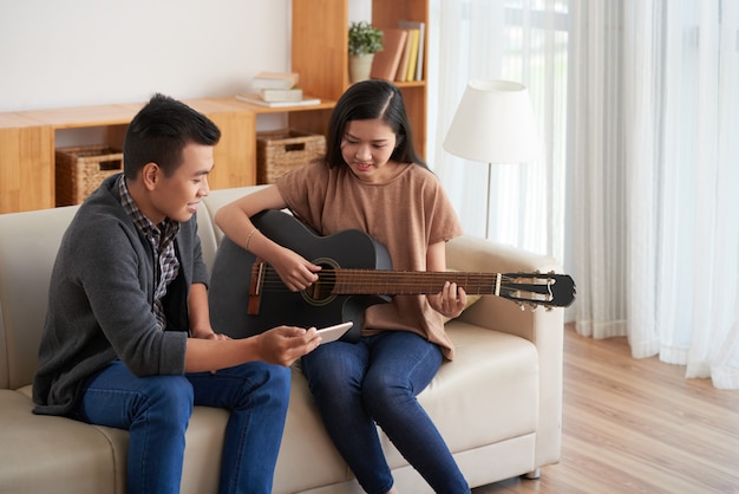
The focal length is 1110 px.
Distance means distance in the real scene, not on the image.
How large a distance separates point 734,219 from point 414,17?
1.53 metres

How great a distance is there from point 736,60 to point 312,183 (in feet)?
4.99

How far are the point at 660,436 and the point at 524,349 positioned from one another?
2.13ft

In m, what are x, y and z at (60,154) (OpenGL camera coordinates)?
(-1.04, 0.31, -3.72)

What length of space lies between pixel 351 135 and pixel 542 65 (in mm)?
1693

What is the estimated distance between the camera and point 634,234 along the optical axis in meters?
3.78

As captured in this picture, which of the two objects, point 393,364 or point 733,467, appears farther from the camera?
point 733,467

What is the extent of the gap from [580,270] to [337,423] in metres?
1.87

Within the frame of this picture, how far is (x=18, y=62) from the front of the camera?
12.4ft

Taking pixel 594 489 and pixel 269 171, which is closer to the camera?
pixel 594 489

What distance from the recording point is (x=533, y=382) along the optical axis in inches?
108

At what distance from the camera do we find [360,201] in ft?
8.66

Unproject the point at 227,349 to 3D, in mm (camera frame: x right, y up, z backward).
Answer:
(-277, -199, -2156)

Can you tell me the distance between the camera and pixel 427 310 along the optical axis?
2617mm

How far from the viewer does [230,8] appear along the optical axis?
421 centimetres

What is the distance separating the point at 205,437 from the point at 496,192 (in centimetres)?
234

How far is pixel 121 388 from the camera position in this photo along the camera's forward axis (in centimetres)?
217

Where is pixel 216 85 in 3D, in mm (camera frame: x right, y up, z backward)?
(-588, 619, -4250)

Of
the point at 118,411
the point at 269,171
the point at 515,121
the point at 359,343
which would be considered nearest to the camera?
the point at 118,411

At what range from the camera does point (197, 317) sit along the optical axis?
8.05 feet

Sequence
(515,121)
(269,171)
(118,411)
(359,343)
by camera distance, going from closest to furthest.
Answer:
(118,411) → (359,343) → (515,121) → (269,171)

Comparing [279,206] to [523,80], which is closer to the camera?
[279,206]

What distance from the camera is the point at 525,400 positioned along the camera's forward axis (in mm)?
2727
